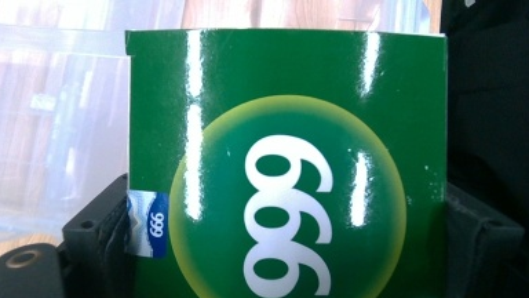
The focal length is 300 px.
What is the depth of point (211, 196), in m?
0.07
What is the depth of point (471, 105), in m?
0.27
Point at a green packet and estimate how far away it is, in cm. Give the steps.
Pixel: (288, 120)
Opposite edges: (130, 178), (444, 180)
Size in pixels = √((444 - 130)² + (180 - 178)²) = 314 px
True size ≈ 7.5 cm
Distance = focal length · true size / size in pixels = 300 · 7.5 / 314 = 7.2 cm
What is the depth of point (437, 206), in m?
0.07
